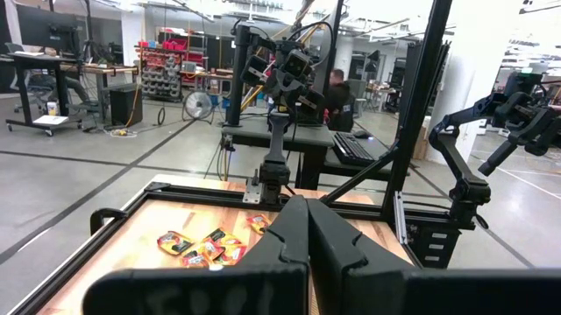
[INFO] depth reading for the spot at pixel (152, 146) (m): 2.78
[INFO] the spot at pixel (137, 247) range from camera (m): 0.56
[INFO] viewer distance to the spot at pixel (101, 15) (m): 3.67
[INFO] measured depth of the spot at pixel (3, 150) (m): 2.35
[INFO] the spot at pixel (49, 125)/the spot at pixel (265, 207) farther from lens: spot at pixel (49, 125)
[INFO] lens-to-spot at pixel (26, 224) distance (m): 1.64
